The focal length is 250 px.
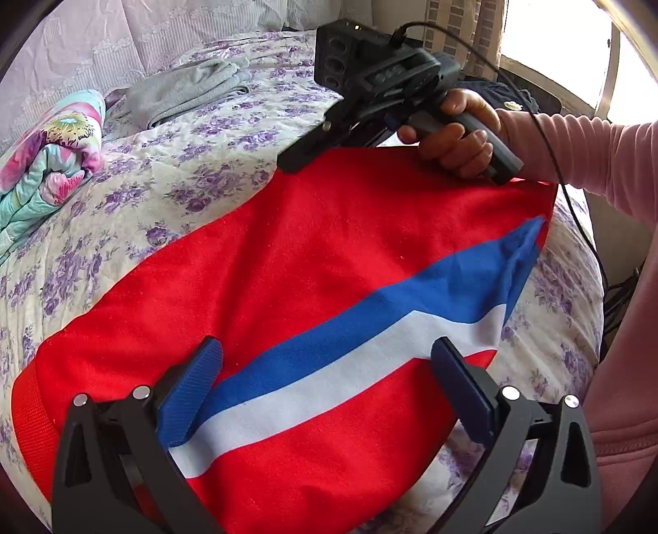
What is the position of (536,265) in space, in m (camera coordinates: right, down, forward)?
(0.182, -0.004, 0.164)

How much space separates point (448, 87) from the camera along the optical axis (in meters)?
0.15

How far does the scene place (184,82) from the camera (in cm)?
32.3

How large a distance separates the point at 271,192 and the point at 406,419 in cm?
15.2

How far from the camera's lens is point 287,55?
498 millimetres

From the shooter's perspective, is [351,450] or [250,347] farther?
[250,347]

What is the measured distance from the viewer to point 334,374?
0.10 meters

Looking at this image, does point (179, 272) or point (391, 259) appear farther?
point (391, 259)

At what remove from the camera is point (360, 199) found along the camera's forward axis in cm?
17.2

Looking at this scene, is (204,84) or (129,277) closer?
(129,277)

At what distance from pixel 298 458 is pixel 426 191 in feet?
0.63

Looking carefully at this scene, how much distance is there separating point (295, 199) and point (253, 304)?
3.00 inches

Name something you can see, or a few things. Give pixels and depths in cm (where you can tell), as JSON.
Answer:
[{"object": "rolled flowered quilt", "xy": [54, 152]}, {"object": "folded grey garment", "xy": [193, 90], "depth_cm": 32.6}, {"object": "floral bedspread", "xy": [173, 173], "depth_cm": 21.3}]

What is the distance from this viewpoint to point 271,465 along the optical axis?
73 millimetres

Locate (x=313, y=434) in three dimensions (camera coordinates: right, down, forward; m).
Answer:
(-0.005, 0.064, 0.084)

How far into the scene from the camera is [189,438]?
7.4 centimetres

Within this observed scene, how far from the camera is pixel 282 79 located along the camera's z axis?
1.536 ft

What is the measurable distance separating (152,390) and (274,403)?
0.05 metres
